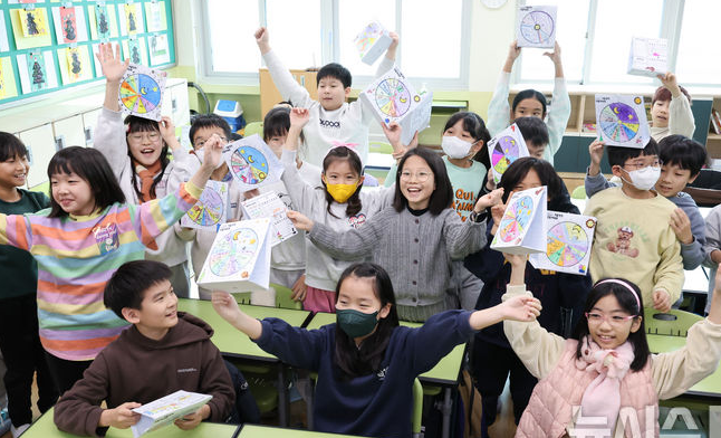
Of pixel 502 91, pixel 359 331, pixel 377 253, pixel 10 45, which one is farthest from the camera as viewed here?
pixel 10 45

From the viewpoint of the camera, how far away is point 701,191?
3978mm

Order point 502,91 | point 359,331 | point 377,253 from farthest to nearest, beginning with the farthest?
1. point 502,91
2. point 377,253
3. point 359,331

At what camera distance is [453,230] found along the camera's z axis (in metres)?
2.38

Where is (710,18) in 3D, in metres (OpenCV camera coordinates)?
(3.74, -2.14, 6.76)

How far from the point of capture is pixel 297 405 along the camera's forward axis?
2.58 metres

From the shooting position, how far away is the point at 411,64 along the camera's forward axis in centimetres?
744

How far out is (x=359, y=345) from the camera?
6.23ft

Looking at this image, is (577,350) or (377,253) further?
(377,253)

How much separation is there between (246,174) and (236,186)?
319 mm

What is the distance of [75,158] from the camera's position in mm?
2072

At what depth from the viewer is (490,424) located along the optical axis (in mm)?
2730

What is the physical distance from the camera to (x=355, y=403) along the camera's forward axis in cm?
187

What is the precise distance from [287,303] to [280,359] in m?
0.84

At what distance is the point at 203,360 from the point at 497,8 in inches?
229

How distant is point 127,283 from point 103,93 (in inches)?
178

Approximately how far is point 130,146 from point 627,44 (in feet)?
19.5

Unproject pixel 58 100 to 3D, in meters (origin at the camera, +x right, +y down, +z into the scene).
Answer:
(-2.60, -1.02, 5.45)

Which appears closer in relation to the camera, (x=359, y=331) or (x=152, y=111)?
(x=359, y=331)

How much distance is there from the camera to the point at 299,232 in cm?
289

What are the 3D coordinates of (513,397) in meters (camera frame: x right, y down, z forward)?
(0.63, 0.73, 2.56)

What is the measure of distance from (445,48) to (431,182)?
525 centimetres

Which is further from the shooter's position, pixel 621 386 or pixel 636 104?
pixel 636 104
